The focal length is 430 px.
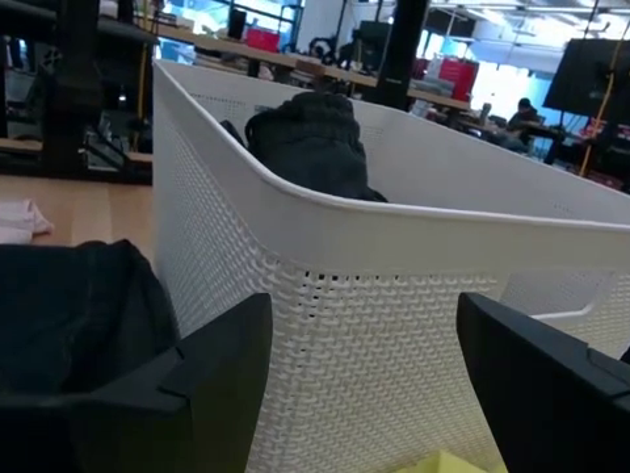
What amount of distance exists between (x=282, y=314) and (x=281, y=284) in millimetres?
11

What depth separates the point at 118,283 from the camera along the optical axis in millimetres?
316

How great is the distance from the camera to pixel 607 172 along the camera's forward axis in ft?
6.763

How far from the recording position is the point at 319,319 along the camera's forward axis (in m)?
0.143

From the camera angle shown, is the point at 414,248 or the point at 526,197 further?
the point at 526,197

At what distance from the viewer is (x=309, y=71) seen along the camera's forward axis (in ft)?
6.588

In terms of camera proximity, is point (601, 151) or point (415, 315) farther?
point (601, 151)

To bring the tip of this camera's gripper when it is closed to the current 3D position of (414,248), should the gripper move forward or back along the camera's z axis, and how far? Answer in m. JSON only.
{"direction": "forward", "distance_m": 0.037}

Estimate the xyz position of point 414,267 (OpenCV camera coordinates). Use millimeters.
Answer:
(34, 11, 147)

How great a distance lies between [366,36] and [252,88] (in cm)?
283.6

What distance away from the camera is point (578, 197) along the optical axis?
32.7 cm

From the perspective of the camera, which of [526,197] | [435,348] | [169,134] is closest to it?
[435,348]

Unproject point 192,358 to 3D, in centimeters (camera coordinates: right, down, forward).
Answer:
(-2.0, 2.0, 7.0)

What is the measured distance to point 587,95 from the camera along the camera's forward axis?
79.28 inches

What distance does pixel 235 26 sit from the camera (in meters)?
2.145

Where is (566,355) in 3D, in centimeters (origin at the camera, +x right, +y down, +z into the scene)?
(4.2, 2.0, 7.0)

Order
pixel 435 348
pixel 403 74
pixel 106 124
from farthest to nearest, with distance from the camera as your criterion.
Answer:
pixel 403 74 → pixel 106 124 → pixel 435 348

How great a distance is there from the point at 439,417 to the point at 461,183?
287 millimetres

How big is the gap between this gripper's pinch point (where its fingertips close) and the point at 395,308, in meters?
0.047

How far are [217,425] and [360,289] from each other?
0.266ft

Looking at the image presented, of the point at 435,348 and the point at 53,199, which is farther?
the point at 53,199

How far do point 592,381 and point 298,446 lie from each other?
0.143m

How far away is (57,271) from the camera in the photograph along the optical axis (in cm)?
31.3

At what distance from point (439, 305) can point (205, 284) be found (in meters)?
0.122

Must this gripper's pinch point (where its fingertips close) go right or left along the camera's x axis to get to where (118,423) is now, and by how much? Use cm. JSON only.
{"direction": "left", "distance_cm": 3.3}

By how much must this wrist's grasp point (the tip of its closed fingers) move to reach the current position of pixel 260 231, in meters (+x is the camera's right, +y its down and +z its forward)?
(-0.032, -0.021, 0.039)

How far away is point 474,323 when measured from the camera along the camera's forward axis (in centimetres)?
9.5
